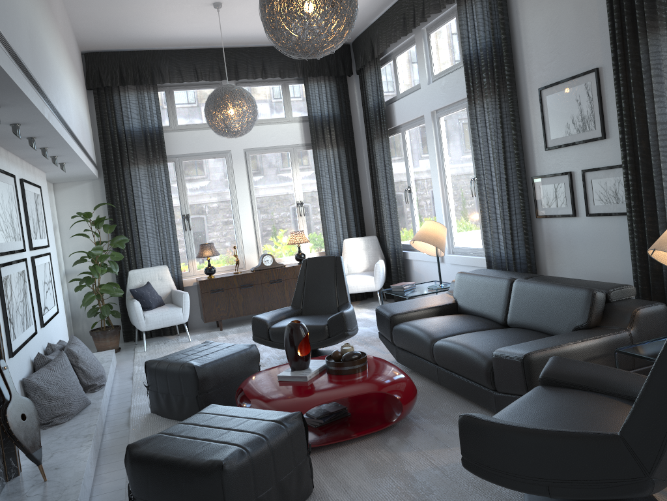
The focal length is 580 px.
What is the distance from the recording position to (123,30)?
5.93m

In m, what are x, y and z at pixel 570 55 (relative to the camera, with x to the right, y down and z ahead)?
(1.64, -1.18, 3.98)

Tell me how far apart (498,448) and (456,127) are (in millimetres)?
4079

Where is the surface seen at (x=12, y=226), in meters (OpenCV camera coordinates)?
(-2.01, 0.00, 3.62)

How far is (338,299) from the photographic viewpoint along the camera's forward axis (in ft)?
16.2

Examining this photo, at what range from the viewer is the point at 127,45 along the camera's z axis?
6422mm

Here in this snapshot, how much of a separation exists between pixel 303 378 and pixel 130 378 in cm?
242

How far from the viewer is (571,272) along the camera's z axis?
167 inches

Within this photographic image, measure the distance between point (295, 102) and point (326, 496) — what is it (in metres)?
5.59

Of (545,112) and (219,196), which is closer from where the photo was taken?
(545,112)

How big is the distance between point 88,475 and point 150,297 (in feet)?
11.3

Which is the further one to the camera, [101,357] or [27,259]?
[101,357]

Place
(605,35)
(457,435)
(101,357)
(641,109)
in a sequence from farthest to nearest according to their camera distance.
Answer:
(101,357) → (605,35) → (641,109) → (457,435)

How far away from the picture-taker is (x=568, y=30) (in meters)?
3.98

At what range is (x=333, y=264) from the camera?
5068 millimetres

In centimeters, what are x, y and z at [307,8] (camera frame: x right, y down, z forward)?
(-12, -104, 274)

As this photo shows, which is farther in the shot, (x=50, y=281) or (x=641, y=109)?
(x=50, y=281)

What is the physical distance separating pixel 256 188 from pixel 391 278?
2025mm

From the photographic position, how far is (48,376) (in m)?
3.52

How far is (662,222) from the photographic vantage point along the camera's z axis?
3339 millimetres

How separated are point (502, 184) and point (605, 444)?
3131mm

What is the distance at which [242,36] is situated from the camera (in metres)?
6.63

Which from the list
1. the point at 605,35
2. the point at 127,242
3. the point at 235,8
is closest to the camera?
the point at 605,35
